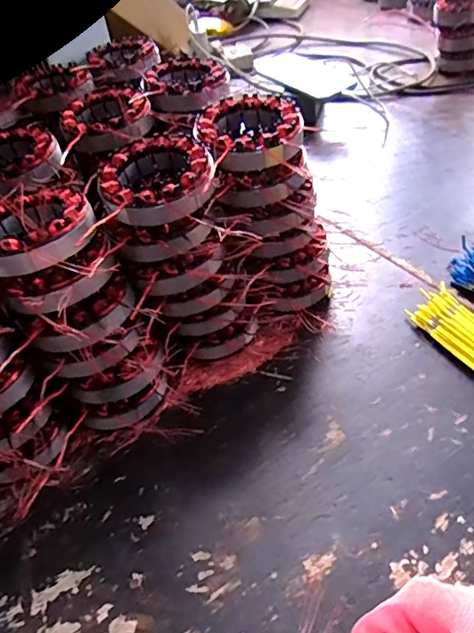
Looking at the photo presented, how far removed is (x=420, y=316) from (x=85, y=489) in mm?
332

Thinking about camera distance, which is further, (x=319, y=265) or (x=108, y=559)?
(x=319, y=265)

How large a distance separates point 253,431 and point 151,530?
0.364ft

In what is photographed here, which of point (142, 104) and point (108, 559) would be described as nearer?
point (108, 559)

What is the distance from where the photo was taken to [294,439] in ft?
1.367

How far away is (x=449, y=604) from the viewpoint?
0.794ft

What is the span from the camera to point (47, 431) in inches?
16.43

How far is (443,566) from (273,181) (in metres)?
0.306

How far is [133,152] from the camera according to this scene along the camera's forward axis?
405 mm

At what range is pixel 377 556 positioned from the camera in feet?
1.112

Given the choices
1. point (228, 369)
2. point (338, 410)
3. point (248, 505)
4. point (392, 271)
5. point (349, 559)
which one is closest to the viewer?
point (349, 559)

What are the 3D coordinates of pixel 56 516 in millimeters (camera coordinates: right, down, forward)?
(-139, 154, 390)

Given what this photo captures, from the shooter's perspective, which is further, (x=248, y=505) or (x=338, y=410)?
(x=338, y=410)

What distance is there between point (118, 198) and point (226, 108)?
0.460 ft

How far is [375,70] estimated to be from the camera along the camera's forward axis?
95.5 cm

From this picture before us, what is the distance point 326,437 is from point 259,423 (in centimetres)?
5.7

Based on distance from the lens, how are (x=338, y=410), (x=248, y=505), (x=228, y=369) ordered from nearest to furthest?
(x=248, y=505)
(x=338, y=410)
(x=228, y=369)

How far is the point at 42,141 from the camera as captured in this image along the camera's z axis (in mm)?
443

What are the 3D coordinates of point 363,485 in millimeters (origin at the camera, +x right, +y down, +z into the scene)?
(95, 126, 377)

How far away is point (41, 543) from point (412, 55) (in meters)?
1.043

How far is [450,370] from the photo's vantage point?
44.2cm

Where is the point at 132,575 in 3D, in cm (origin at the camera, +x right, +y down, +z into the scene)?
(-7.2, 17.9, 35.1)

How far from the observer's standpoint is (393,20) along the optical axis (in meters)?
1.111
